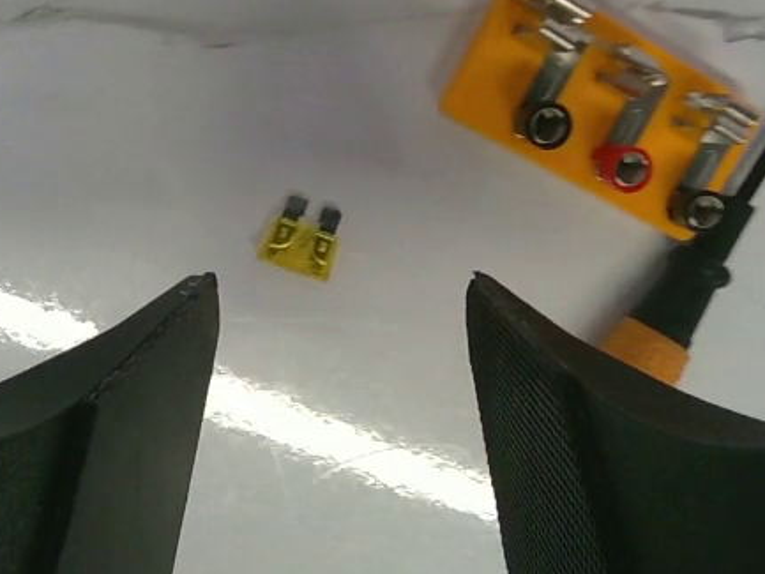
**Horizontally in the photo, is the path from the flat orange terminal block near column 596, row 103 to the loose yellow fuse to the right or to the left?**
Left.

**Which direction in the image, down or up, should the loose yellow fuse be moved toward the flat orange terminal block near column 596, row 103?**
Up.

